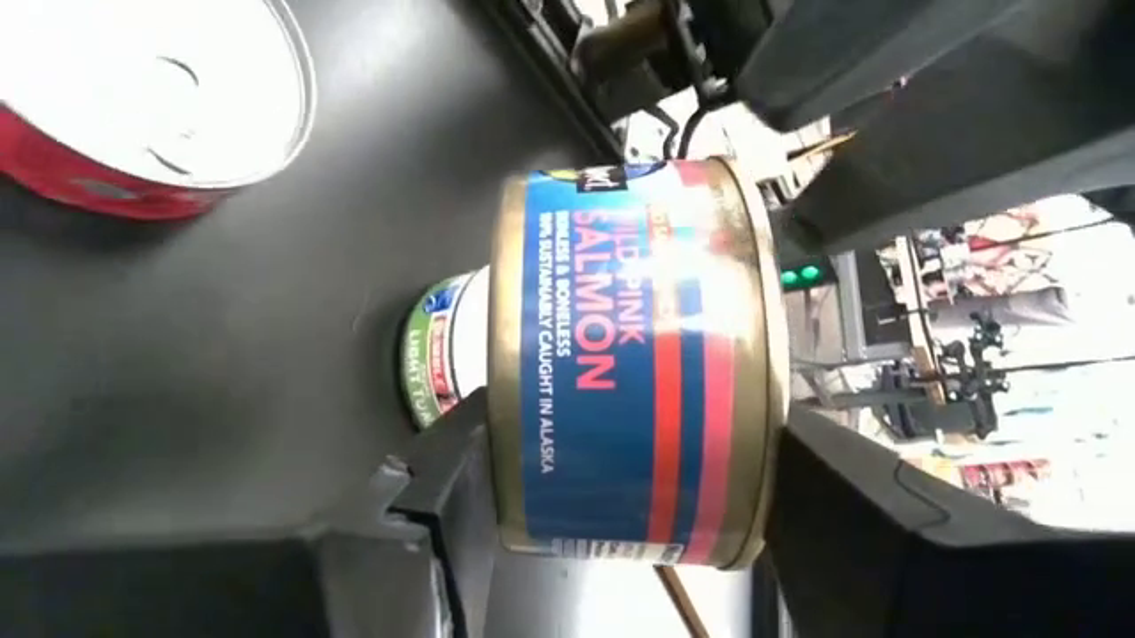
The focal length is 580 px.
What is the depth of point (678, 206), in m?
0.095
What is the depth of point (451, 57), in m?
0.297
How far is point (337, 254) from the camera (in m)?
0.220
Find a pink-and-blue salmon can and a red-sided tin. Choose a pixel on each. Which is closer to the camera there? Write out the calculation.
Pink-and-blue salmon can: pixel (641, 330), depth ≈ 8.6 cm
Red-sided tin: pixel (155, 116), depth ≈ 14.3 cm
Compare the depths: 8.6 < 14.3
Closer: pink-and-blue salmon can
